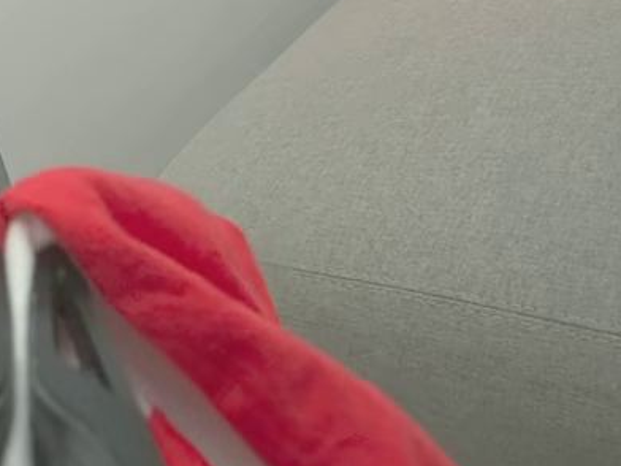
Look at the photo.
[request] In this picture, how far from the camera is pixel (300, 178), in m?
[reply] It's about 0.561m away.
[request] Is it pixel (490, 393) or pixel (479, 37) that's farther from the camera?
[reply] pixel (479, 37)
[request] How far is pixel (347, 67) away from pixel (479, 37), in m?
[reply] Roughly 0.097m in a straight line.
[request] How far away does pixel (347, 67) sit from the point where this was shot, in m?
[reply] About 0.676m from the camera.
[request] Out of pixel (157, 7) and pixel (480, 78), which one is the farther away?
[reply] Pixel (157, 7) is farther.
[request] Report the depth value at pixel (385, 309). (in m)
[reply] Depth: 0.488m.
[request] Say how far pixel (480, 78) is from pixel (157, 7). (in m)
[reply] Around 0.527m, point to point.
